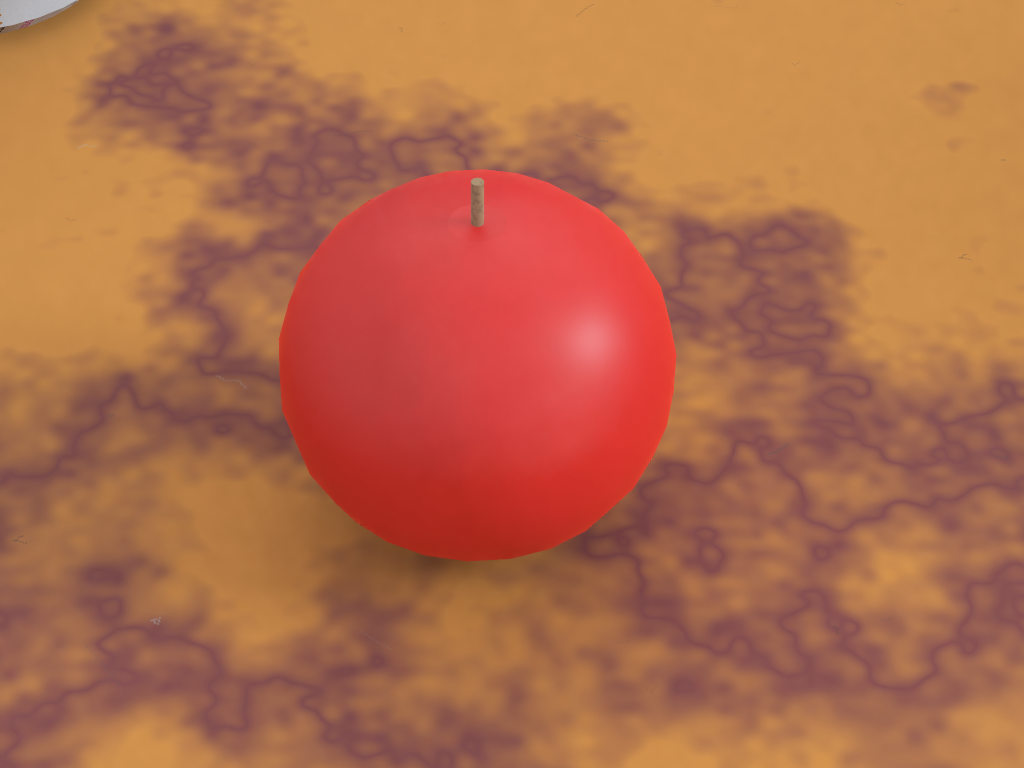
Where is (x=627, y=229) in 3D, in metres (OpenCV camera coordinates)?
(0.028, -0.037, 0.606)

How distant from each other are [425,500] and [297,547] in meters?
0.052

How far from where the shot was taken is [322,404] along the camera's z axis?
488mm

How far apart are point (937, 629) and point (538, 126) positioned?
7.40 inches

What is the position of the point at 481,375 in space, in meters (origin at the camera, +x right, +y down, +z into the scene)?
(-0.006, -0.002, 0.474)

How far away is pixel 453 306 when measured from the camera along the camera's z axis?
0.476 metres

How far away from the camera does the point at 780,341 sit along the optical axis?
1.892 feet

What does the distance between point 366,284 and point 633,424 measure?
59 mm

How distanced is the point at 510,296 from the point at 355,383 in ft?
0.113

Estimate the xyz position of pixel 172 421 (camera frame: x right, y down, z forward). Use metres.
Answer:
(-0.075, 0.008, 0.555)

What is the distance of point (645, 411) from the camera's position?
49.3 cm

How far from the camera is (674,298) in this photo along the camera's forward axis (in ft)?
1.927

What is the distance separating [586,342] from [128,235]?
165 millimetres

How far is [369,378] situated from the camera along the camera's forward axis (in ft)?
1.571

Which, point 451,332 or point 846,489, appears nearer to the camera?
point 451,332

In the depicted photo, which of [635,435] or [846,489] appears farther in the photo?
[846,489]

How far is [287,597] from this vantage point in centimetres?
51.6

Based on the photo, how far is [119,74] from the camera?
2.135ft

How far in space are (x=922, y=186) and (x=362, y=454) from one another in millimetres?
199

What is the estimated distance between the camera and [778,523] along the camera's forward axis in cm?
53.4

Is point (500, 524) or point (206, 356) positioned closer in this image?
point (500, 524)
